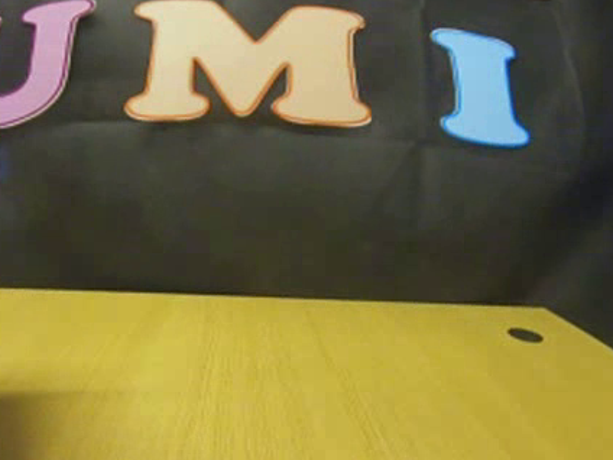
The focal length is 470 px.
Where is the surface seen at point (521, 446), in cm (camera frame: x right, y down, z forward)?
(20.2, 20.3, 33.3)

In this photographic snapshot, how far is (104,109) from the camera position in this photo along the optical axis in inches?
24.38

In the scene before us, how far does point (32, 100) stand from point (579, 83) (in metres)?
0.88

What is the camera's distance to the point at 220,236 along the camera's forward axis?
0.71 meters

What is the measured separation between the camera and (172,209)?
682 mm

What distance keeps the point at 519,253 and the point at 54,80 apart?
2.612 feet

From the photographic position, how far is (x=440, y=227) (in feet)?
2.39

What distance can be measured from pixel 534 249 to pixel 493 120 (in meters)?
0.24

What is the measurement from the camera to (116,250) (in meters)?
0.68

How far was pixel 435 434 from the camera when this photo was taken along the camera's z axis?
0.35 meters

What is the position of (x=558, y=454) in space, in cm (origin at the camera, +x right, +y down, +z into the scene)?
(23.8, 20.7, 31.7)

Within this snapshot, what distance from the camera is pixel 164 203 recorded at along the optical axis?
677 mm

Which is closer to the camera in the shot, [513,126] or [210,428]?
[210,428]

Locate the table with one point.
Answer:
(320,384)

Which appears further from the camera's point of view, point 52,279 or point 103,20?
point 52,279

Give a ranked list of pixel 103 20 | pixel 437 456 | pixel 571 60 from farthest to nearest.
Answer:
pixel 571 60, pixel 103 20, pixel 437 456

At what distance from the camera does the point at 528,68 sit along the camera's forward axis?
67.9 cm

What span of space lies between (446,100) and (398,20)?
0.16 metres
